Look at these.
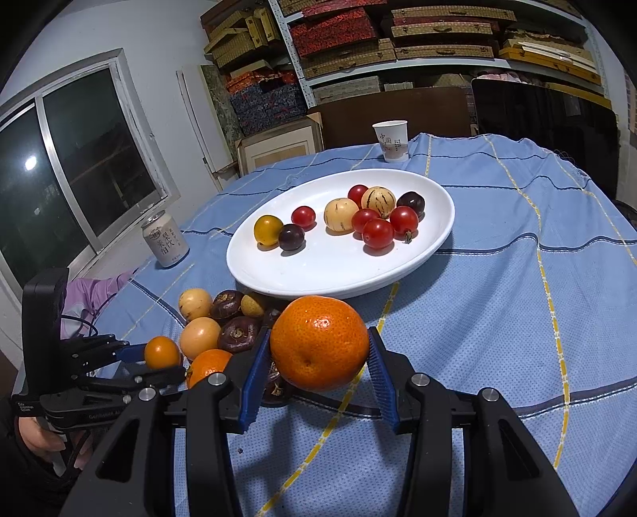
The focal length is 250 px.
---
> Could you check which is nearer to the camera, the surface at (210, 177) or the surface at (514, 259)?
the surface at (514, 259)
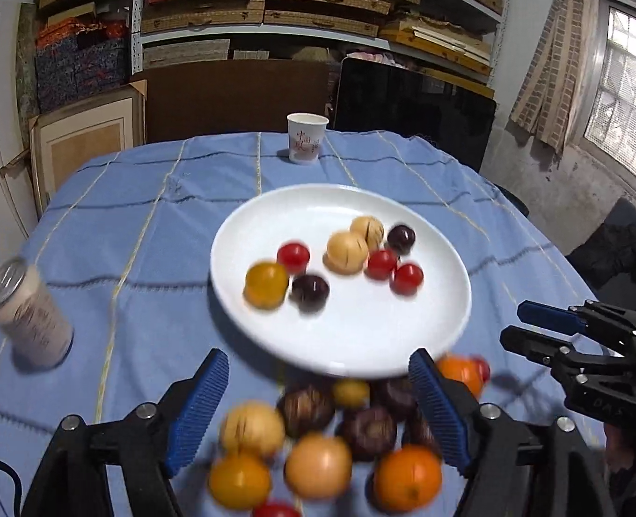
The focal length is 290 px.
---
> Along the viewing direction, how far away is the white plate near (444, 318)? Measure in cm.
around 24.8 cm
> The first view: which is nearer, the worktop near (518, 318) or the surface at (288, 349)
the surface at (288, 349)
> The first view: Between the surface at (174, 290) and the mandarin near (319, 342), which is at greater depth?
the surface at (174, 290)
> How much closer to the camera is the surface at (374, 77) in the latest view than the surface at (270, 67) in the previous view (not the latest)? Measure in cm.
21.3 cm
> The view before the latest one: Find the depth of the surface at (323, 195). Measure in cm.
around 35.9 cm
